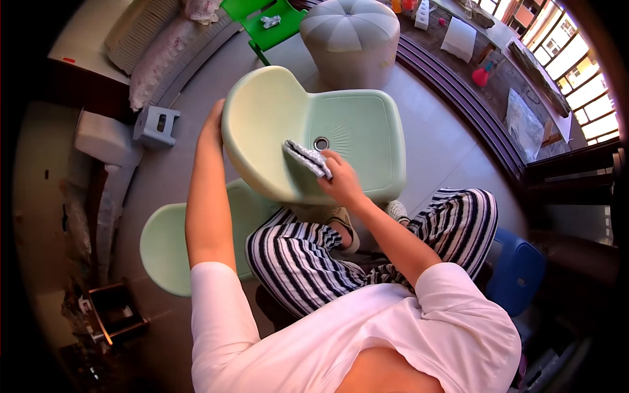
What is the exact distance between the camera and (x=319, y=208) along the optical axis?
2.704ft

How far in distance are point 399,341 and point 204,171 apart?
0.37 metres

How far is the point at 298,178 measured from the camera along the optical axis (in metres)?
0.53

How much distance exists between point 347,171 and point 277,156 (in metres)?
0.15

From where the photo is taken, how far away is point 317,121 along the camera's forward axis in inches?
21.83

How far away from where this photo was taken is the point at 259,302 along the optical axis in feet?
1.47

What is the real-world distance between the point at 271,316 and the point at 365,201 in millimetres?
381

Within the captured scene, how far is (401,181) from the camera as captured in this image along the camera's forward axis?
505mm

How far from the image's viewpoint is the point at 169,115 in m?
0.97

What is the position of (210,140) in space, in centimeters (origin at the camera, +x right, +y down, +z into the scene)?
(-19.2, -10.3, 30.4)

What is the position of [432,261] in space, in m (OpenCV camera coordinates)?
(0.209, 0.115, 0.319)

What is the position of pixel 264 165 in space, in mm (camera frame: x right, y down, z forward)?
(-110, -68, 382)

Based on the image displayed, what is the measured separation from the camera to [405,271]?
1.156 ft

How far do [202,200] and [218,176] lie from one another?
0.173 ft

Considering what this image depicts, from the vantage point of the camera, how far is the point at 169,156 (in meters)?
1.12

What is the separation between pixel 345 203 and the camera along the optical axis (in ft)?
1.37

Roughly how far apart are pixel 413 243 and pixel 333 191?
7.57 inches

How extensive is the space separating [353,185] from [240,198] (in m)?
0.38
